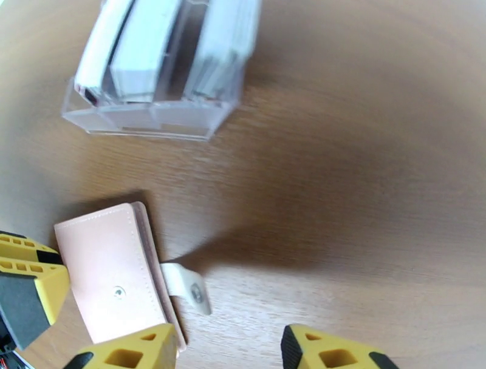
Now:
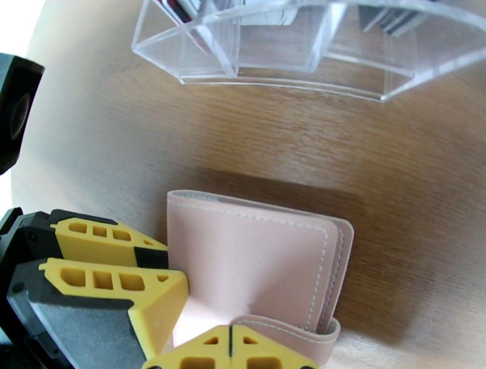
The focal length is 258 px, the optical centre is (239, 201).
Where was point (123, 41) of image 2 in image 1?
[49, 93]
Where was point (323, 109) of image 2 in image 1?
[170, 149]
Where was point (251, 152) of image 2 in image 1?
[128, 178]
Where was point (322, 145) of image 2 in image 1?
[169, 171]
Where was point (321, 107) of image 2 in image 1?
[169, 147]
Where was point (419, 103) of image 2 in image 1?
[232, 137]
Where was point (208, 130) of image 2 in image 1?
[103, 165]
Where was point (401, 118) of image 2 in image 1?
[219, 149]
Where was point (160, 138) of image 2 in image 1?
[72, 171]
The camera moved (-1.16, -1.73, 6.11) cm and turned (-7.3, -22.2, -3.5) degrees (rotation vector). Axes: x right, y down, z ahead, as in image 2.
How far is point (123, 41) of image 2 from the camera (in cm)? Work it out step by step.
Match in image 1: (49, 93)
Lens distortion: too large to triangulate
Depth by eye ~ 13.2 cm
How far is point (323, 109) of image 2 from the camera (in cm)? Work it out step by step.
Match in image 1: (170, 149)
Lens distortion: too large to triangulate
Depth by eye ~ 8.6 cm
